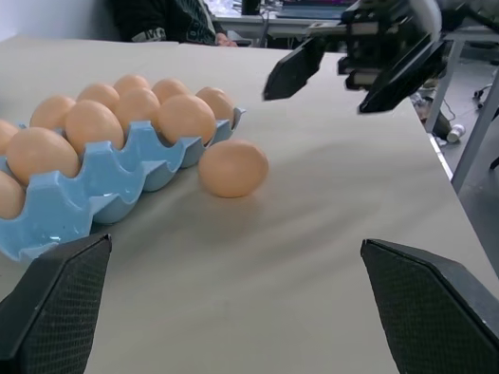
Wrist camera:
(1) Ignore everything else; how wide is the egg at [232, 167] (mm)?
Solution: 50mm.
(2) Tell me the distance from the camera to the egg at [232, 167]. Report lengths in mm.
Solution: 262mm.
